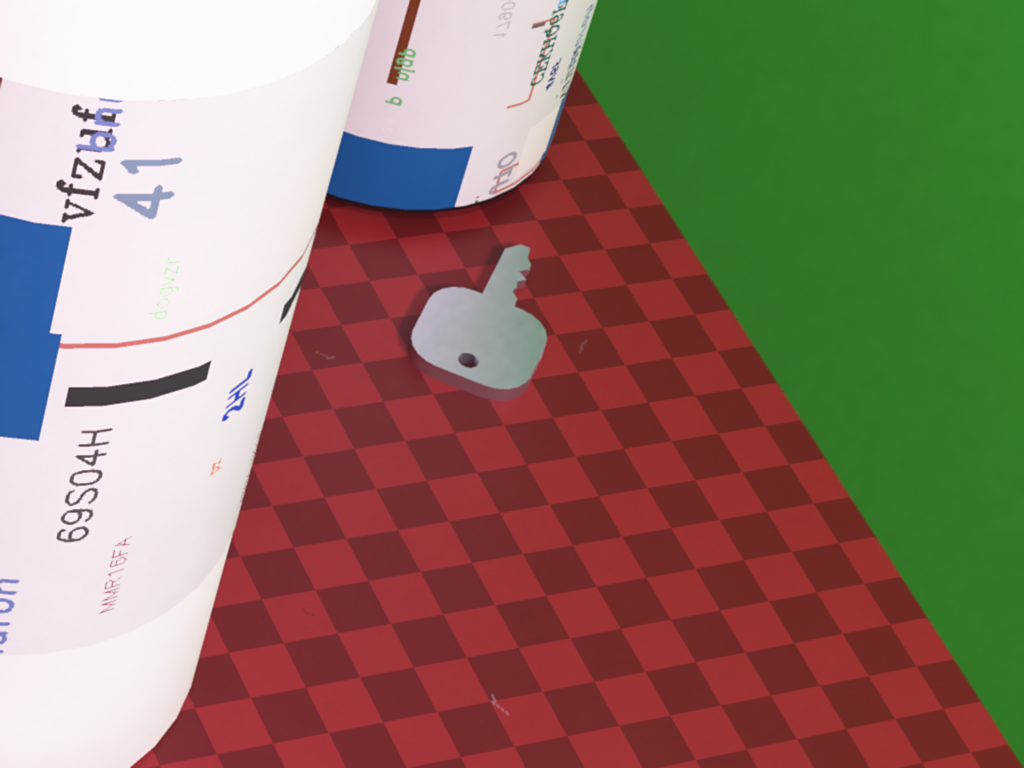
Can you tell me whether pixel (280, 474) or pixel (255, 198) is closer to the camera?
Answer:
pixel (255, 198)
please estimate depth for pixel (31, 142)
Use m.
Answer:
0.523
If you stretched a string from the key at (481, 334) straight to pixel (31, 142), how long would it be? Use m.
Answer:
0.218
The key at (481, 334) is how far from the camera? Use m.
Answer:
0.732
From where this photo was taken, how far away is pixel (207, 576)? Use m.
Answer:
0.619
